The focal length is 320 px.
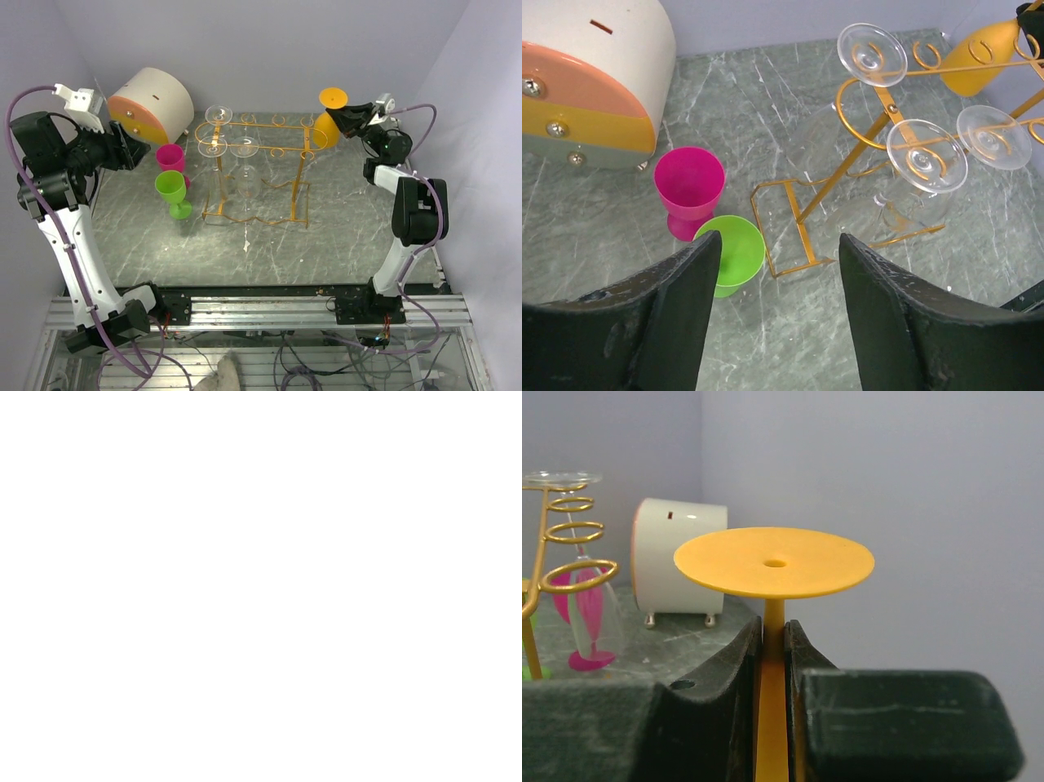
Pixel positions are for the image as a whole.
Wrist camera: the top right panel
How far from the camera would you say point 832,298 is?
1.774 ft

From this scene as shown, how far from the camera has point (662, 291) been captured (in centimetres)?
9.4

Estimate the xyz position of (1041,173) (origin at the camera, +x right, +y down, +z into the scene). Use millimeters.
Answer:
(654, -60, 795)

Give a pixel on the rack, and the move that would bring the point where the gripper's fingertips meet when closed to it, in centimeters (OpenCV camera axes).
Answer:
(848, 163), offset (7.3, -5.7, 20.8)

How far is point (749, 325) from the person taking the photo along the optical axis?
49.2 cm

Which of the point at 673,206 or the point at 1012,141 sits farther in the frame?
the point at 673,206

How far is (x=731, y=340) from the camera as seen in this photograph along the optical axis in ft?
1.57

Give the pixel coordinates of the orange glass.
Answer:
[970, 78]

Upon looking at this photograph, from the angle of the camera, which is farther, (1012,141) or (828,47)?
(828,47)

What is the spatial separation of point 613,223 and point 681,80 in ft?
1.03

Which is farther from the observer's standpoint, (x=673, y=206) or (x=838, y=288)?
(x=838, y=288)

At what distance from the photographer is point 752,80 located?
0.68 meters

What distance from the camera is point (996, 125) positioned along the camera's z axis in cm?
28.6

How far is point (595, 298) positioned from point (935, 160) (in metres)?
0.25

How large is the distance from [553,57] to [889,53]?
0.33 m

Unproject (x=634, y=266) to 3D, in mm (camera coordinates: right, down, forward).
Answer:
(-225, 106, 484)

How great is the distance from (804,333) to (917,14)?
0.84 m

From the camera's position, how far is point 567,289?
45.1 centimetres

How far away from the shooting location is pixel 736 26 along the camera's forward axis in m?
0.65
